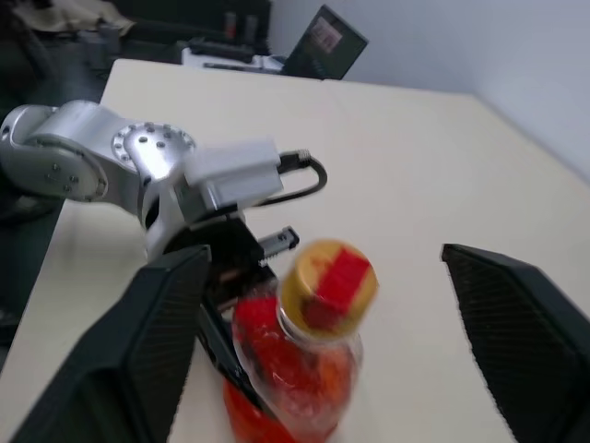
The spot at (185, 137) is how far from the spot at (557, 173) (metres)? Approximately 0.645 m
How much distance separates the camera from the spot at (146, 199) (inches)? Approximately 8.6 in
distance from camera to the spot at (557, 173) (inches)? Approximately 24.3 in
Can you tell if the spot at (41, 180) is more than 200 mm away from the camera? Yes
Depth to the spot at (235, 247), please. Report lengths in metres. Approximately 0.215 m
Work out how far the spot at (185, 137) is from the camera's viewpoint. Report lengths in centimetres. Approximately 24.7 cm
